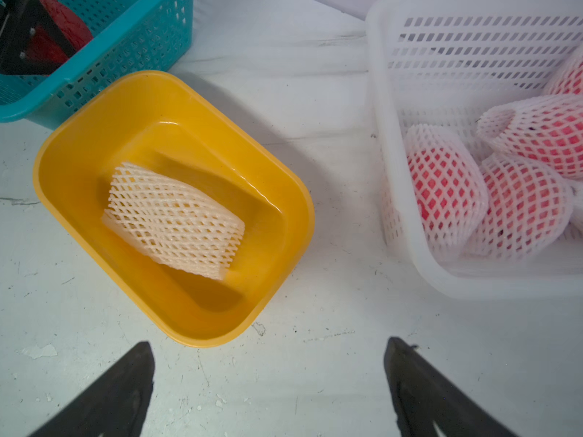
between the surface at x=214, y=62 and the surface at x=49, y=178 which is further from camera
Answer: The surface at x=214, y=62
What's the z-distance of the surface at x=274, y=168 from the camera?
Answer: 233 mm
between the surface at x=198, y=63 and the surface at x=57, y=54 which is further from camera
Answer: The surface at x=198, y=63
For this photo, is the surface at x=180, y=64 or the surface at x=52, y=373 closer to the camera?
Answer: The surface at x=52, y=373
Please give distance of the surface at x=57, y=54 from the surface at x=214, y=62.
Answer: 171 mm
